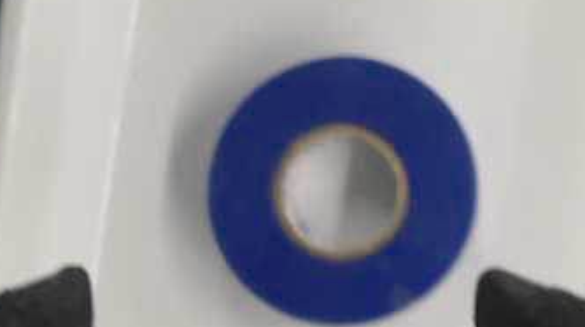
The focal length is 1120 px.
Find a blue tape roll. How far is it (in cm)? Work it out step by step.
Location: (373, 97)
Opposite edges: (209, 190), (475, 190)
Span in the image = 475 - 209 = 266 px
Actual span ~ 7.3 cm
Distance = focal length * actual span / span in the image = 1120 * 7.3 / 266 = 30.7 cm
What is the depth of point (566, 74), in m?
0.315
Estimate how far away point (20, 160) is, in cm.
29.8
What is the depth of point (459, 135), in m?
0.301
